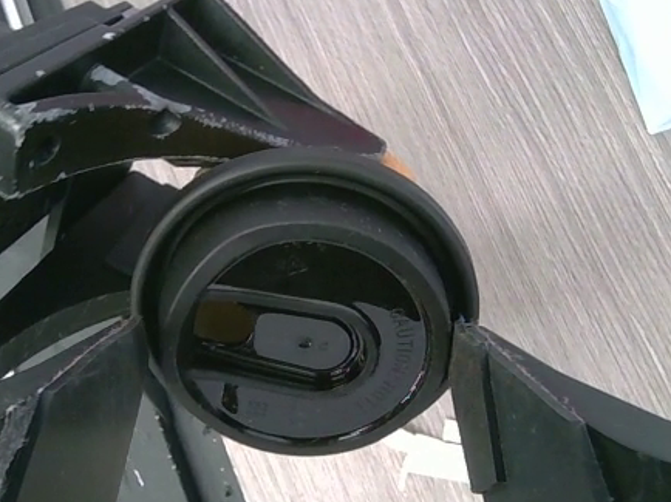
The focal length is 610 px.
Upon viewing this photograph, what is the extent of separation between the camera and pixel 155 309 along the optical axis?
0.150 metres

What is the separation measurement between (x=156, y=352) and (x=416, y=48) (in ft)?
1.057

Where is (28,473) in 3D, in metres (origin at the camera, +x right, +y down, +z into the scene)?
(-0.045, 0.033, 0.086)

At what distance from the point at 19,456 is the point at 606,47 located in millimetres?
403

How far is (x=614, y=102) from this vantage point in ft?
1.257

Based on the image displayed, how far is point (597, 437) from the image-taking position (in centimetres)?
8.0

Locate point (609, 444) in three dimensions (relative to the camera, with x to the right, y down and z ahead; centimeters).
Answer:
(3.5, 2.4, 7.7)

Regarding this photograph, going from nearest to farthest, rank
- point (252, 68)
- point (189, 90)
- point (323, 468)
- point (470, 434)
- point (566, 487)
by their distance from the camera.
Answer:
point (566, 487)
point (470, 434)
point (189, 90)
point (252, 68)
point (323, 468)

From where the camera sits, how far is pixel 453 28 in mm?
406

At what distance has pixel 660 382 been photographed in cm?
36.8

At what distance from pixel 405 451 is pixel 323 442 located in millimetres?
251

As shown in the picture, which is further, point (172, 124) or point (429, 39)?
point (429, 39)

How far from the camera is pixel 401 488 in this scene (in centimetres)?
39.4

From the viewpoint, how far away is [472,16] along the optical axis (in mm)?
404

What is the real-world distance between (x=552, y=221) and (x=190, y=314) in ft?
0.993

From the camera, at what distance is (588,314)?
378mm

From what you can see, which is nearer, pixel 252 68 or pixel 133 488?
pixel 252 68

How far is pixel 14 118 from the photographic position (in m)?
0.115

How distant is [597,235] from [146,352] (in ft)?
1.031

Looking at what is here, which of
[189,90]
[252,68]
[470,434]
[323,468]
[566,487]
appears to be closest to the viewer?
[566,487]

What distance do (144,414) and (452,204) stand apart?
10.40 inches

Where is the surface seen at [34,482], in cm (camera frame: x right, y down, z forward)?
(-4.6, 3.5, 8.9)
